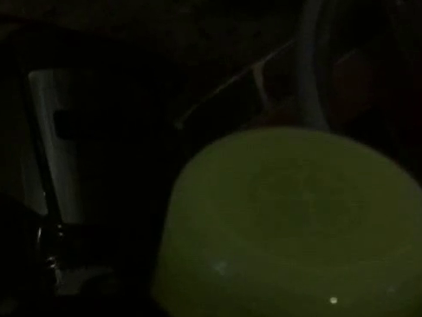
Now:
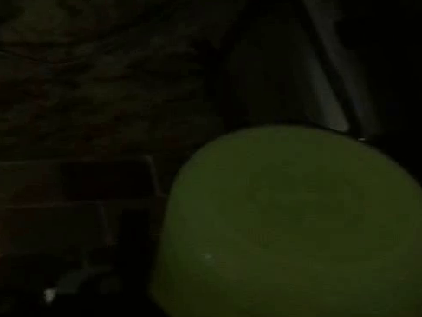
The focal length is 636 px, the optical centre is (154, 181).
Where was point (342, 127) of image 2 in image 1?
[46, 210]
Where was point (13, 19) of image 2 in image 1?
out of view
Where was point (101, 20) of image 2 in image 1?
out of view
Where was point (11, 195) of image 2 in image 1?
out of view
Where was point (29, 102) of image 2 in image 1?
out of view
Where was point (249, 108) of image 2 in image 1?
out of view
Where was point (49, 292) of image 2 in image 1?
out of view
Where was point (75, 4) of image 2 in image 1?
out of view
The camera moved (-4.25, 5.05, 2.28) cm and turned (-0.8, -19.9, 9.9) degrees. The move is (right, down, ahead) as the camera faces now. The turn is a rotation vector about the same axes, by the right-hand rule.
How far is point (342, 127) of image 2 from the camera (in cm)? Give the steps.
In image 1: (46, 210)
Lens distortion: small
Corrected for the turn = (46, 210) rotated by (0.8, 19.9, -9.9) degrees = (274, 200)
Shift in y = 200 - 127 = 73 px
Pixels from centre = 200 - 181 = 19 px
Depth = (focal length · move down - pixels from centre · move ahead) / shift = (636 · 5.05 - 19 · 2.28) / 73 = (3211.8 - 43.32) / 73 = 3168.48 / 73 = 43.4 cm
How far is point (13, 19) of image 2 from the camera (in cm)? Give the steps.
In image 1: out of view, so can't triangulate
Estimated depth ≈ 45.1 cm
